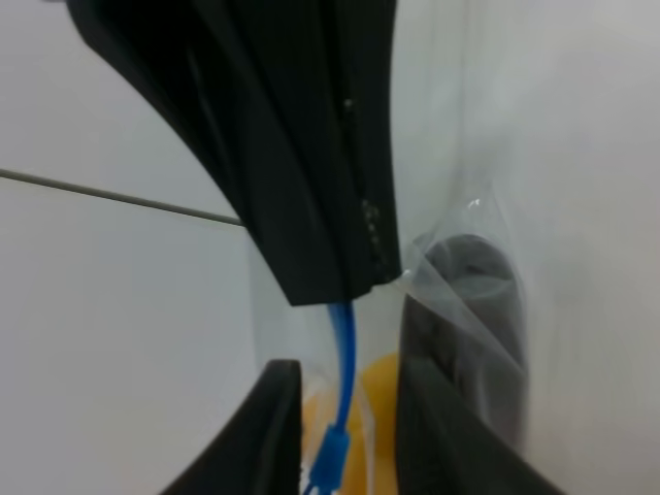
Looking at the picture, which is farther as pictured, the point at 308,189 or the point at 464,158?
the point at 464,158

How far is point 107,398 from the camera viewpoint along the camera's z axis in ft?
1.320

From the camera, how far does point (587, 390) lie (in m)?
0.199

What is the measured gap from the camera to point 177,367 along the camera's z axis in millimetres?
429

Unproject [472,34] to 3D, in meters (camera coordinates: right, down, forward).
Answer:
(0.061, -0.096, 0.280)

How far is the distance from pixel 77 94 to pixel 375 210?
0.406 meters

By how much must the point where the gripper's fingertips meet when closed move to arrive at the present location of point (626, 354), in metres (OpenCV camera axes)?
(0.083, 0.001, 0.064)

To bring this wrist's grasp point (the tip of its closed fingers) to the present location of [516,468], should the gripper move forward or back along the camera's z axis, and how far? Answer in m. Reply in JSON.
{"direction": "back", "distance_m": 0.041}

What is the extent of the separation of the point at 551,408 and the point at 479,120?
0.125 m

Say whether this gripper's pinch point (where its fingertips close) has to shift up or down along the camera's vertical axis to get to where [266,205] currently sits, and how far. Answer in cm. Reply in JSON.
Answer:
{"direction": "up", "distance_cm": 3.8}

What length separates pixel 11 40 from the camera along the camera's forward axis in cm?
44.9

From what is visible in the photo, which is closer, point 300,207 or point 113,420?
point 300,207

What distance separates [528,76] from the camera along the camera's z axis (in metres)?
0.247

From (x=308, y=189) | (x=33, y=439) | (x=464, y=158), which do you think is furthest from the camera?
(x=33, y=439)

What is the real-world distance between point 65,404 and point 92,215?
0.127 metres

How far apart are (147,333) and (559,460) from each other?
0.299 meters

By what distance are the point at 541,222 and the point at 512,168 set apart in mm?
30

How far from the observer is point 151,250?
442 mm

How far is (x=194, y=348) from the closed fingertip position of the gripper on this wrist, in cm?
33.2

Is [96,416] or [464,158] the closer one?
[464,158]

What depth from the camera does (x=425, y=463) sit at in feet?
0.316

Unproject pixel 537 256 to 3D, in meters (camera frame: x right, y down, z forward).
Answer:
(0.074, 0.002, 0.228)

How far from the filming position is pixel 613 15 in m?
0.215

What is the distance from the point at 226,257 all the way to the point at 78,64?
17.4 centimetres

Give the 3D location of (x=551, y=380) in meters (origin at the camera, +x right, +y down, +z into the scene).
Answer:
(0.073, 0.043, 0.213)

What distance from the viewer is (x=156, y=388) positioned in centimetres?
41.9

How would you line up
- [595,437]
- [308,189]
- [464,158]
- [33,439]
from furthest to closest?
[33,439], [464,158], [595,437], [308,189]
